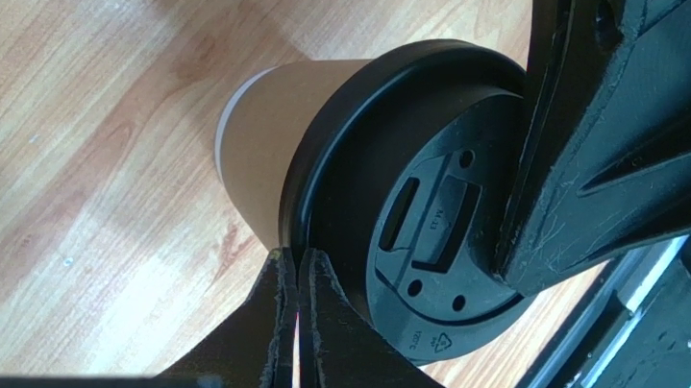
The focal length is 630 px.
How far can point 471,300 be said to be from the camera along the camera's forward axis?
6.49 inches

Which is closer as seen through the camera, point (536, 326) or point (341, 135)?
point (341, 135)

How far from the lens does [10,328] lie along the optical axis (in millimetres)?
207

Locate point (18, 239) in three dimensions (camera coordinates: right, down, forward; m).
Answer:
(-0.109, 0.015, 0.200)

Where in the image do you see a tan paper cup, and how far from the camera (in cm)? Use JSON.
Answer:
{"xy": [278, 123], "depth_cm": 17.3}

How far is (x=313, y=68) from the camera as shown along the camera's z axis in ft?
0.61

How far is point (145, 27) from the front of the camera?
0.662 ft

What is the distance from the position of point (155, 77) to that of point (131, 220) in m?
0.05

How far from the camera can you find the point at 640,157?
13.7 cm

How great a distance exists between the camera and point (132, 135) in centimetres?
21.0

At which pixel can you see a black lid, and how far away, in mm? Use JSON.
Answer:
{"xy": [414, 210], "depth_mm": 143}

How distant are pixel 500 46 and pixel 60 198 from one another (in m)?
0.20

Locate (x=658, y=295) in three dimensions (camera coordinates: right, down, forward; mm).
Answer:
(198, 64, 411)

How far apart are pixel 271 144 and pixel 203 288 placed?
94 millimetres

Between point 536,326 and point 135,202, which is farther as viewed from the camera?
point 536,326

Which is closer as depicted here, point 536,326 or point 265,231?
point 265,231

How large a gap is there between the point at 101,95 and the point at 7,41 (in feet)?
0.11

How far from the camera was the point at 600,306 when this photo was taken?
1.287 feet

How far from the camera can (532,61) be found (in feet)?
0.47
